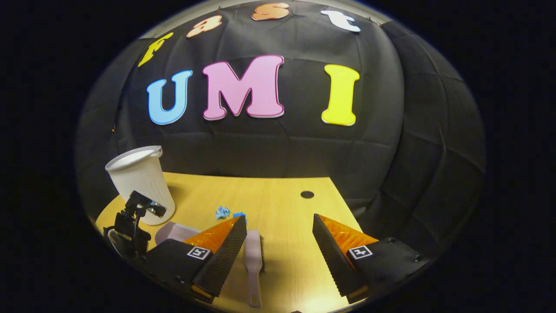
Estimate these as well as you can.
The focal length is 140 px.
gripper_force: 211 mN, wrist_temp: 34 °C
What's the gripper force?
211 mN
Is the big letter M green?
No, the big letter M is pink.
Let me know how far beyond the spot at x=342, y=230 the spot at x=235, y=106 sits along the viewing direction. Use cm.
36.2 centimetres.
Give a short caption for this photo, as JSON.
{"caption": "A gripper over a wooden table, with colorful letters on a black curtain behind"}
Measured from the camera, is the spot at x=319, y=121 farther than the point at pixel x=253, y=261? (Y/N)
Y.
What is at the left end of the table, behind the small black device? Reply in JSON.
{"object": "white bin"}
